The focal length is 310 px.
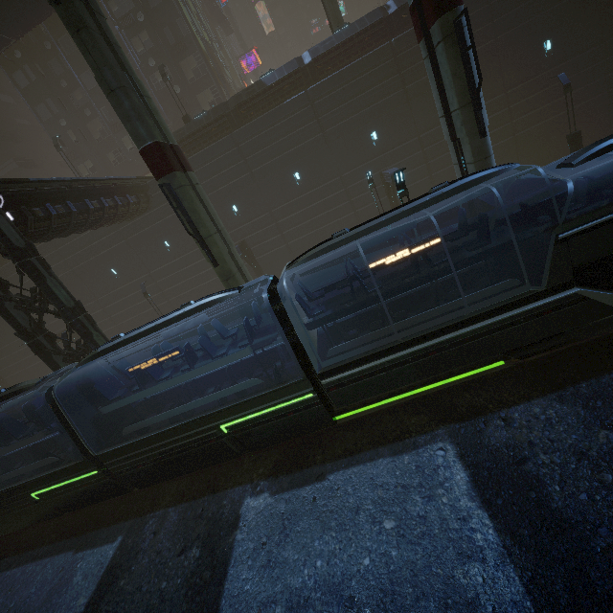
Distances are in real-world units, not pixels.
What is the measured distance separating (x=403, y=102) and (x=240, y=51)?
2611 inches

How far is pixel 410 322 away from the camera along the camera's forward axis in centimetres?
823

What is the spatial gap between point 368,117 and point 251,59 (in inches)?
1841

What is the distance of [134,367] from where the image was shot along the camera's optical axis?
30.0 ft

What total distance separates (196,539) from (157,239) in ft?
73.5

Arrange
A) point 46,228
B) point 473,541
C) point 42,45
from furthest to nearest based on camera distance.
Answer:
point 42,45
point 46,228
point 473,541

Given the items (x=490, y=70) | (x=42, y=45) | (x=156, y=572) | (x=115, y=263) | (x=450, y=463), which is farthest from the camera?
(x=42, y=45)

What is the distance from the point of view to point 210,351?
9289mm

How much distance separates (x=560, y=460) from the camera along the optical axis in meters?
7.06

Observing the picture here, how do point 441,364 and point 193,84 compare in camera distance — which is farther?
point 193,84

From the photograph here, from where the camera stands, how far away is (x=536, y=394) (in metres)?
8.71

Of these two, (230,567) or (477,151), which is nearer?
(230,567)

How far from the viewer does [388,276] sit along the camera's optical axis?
9.48 meters

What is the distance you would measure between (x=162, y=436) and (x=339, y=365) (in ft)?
20.8

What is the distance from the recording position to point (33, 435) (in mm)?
11156

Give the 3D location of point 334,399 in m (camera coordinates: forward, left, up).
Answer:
(9.14, -0.84, -2.79)

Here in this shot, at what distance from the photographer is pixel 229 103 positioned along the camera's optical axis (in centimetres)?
2228

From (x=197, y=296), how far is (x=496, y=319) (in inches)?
960

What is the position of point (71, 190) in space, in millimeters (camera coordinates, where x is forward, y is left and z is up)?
(16203, 12431, 6152)

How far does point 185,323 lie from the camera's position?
36.0ft

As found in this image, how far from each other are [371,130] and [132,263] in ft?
72.2

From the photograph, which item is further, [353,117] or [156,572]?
[353,117]

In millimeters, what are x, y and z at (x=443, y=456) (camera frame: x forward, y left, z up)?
(8359, -3749, -4088)
